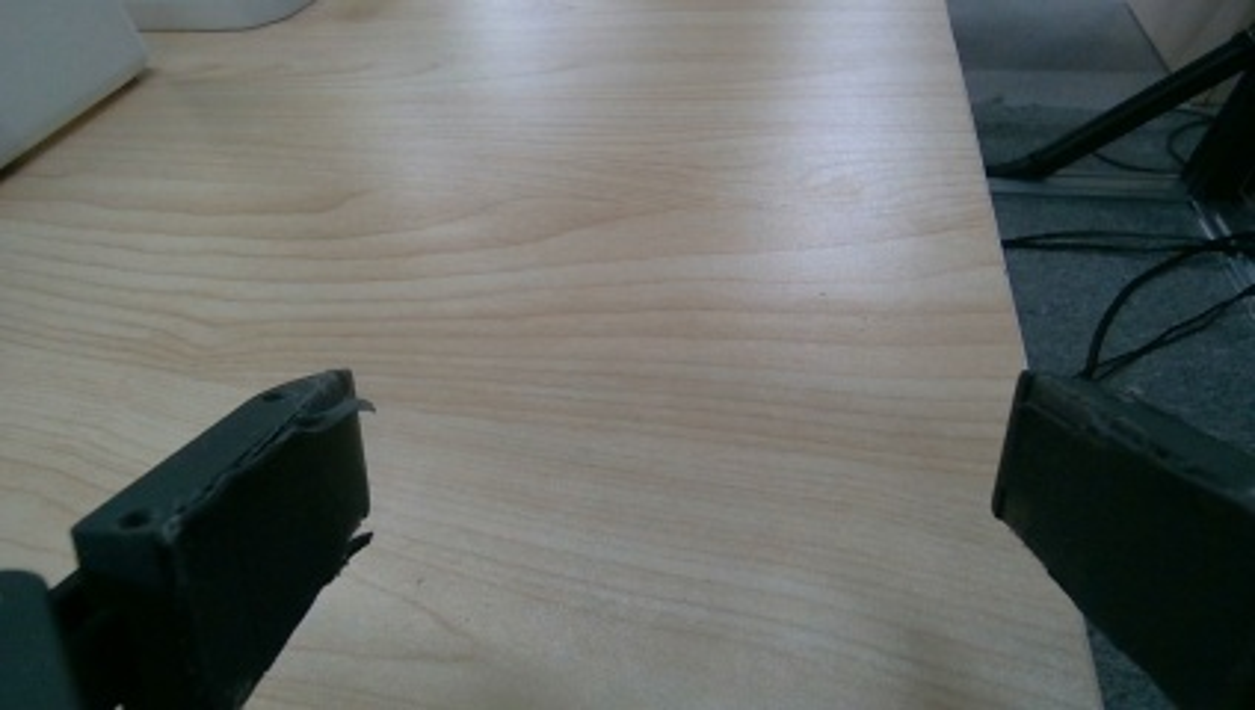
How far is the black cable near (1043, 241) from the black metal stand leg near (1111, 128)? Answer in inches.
9.4 inches
